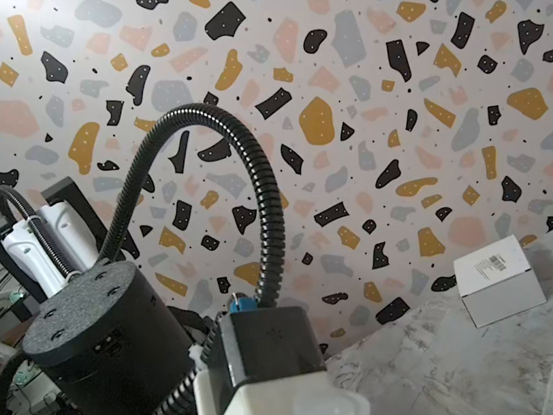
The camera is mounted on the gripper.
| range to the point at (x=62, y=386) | 216 millimetres |
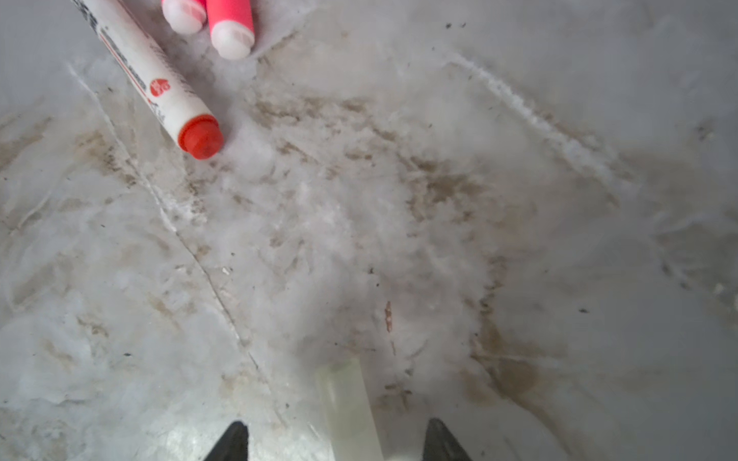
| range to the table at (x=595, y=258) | 111 millimetres |
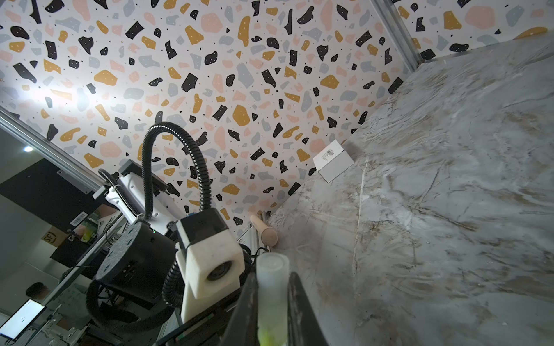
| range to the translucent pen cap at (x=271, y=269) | 89 millimetres |
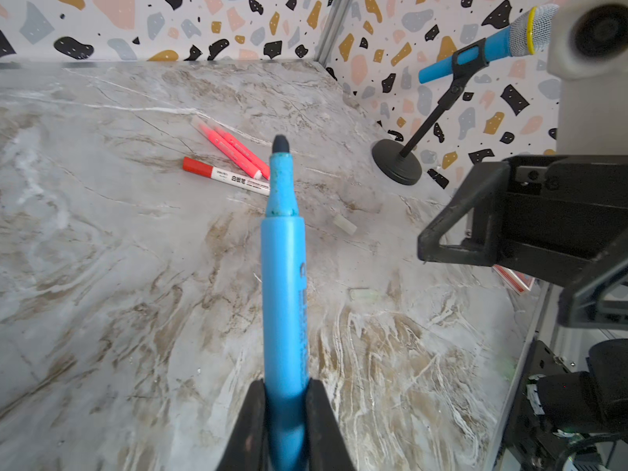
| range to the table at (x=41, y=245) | 229 millimetres |
